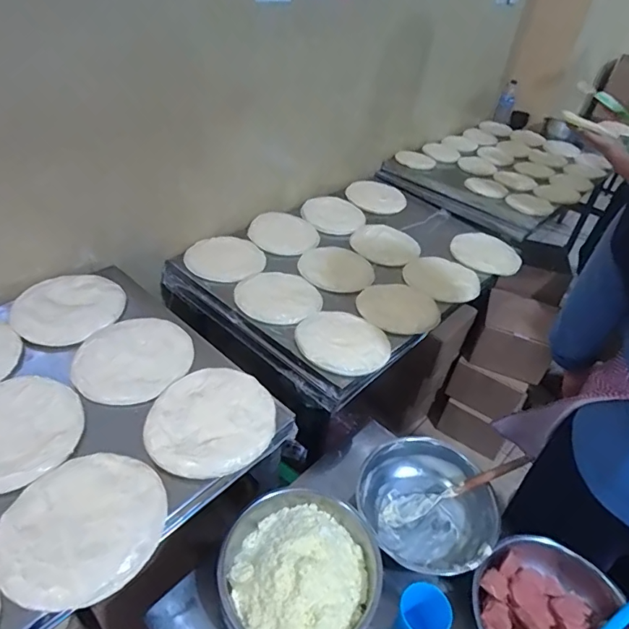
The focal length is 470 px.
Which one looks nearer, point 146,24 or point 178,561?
point 146,24

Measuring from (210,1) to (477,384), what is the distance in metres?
1.39

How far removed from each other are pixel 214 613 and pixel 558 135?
91.71 inches

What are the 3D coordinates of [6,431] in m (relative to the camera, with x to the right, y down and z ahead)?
(-0.492, 0.187, 0.746)

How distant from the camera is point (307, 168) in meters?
1.57

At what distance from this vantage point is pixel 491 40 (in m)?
2.05

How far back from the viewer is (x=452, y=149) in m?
2.00

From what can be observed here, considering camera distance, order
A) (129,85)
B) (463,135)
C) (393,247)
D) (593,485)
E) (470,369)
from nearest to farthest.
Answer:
(593,485) → (129,85) → (393,247) → (470,369) → (463,135)

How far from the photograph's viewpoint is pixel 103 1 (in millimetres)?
707

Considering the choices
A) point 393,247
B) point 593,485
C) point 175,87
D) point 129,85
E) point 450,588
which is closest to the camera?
point 593,485

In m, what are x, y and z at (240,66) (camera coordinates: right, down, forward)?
(-0.186, -0.625, 1.173)

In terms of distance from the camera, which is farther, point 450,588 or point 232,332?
point 232,332

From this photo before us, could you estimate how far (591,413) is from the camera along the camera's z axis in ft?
2.45

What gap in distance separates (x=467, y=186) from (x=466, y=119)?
706 mm

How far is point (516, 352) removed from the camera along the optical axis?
155.6cm

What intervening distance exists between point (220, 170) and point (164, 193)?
178 mm

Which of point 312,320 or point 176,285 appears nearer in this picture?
point 312,320

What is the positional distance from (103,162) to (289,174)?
62.9 centimetres

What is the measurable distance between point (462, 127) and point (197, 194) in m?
1.44

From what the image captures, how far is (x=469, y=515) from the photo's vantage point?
36.49 inches

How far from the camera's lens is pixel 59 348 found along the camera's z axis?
2.990 ft

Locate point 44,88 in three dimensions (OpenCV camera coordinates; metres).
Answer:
(-0.427, -0.357, 0.737)

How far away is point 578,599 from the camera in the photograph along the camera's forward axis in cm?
81.6
